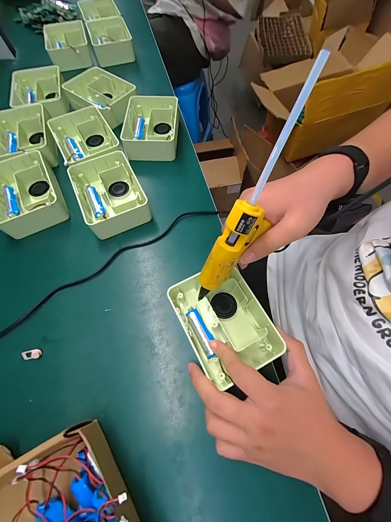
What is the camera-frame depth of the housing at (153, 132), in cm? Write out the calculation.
Edges: (149, 95), (149, 161)
True size parallel to the image plane ≈ 14.1 cm
Apparent size = 161 - 95 = 66 px
Focal length ≈ 230 px
Depth = focal length * true size / apparent size = 230 * 14.1 / 66 = 49.1 cm
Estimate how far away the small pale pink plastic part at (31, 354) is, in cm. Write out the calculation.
Edges: (21, 357), (42, 352)
True size parallel to the image plane ≈ 3.0 cm
Apparent size = sqrt((42 - 21)^2 + (357 - 352)^2) = 22 px
Depth = focal length * true size / apparent size = 230 * 3.0 / 22 = 31.4 cm
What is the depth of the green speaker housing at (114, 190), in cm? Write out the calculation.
Edges: (96, 157), (123, 232)
True size parallel to the image plane ≈ 14.4 cm
Apparent size = sqrt((123 - 96)^2 + (232 - 157)^2) = 80 px
Depth = focal length * true size / apparent size = 230 * 14.4 / 80 = 41.4 cm
